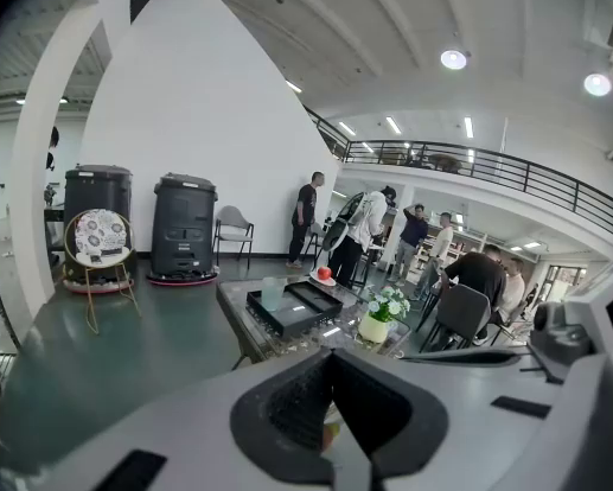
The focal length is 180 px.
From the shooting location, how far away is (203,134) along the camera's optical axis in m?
1.986

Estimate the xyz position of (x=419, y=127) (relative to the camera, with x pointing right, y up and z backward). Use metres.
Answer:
(3.395, 3.816, -4.493)

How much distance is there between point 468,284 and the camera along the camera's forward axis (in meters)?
1.166

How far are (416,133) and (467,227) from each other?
3.333 meters

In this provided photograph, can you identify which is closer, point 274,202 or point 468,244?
point 274,202

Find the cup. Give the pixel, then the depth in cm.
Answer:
(273, 292), 55.7 cm

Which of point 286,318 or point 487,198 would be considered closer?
point 286,318

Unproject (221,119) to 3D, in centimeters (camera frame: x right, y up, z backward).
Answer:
(-114.6, 167.8, -205.5)

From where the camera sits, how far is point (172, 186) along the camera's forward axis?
1.380 metres

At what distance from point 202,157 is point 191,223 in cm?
107.7

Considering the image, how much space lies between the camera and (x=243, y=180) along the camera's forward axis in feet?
8.265

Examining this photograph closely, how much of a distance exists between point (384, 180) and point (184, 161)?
14.935 ft

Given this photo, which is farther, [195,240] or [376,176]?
[376,176]

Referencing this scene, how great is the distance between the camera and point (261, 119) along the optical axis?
2.393 m

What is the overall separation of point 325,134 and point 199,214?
513.8 cm

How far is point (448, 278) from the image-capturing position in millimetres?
1362

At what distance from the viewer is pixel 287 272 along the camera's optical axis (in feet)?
8.982

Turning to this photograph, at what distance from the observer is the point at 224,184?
7.746ft
